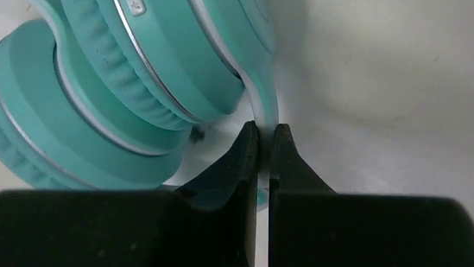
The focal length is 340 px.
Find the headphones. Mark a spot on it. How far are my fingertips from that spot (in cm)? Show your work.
Where the fingertips would meet: at (267, 130), depth ≈ 14.9 cm
Headphones: at (149, 43), depth ≈ 10.0 cm
Forward = object depth − fingertip depth = 10.0 − 14.9 = -4.9 cm
Right of the fingertips ≈ -3.3 cm
Down from the fingertips ≈ -3.2 cm
Distance = √(forward² + right² + down²) = √((-4.9)² + (-3.3)² + (-3.2)²) = 6.7 cm
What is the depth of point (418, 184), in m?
0.173
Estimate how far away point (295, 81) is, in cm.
17.1
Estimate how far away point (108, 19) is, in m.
0.099
